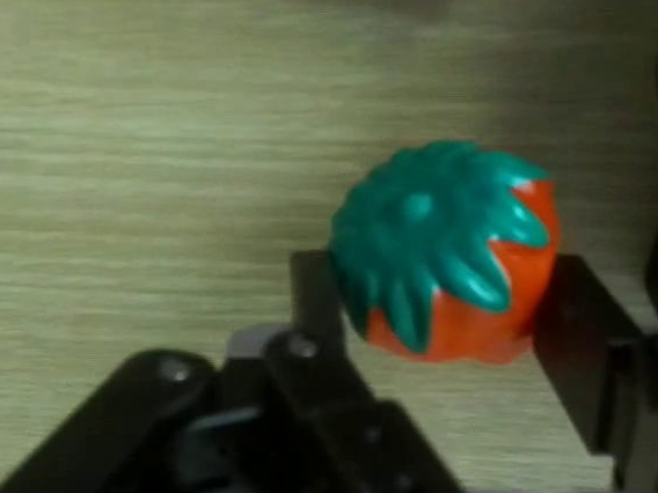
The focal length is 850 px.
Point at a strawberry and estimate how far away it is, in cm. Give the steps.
Location: (446, 252)
Opposite edges: (333, 220), (548, 279)
Size in the image = sqrt((548 - 333)^2 + (279 - 220)^2) = 223 px
Actual size: about 4.2 cm
Depth = focal length * actual size / size in the image = 850 * 4.2 / 223 = 16.0 cm
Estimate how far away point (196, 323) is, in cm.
22.8
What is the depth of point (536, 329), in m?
0.167
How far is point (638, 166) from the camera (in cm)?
20.1
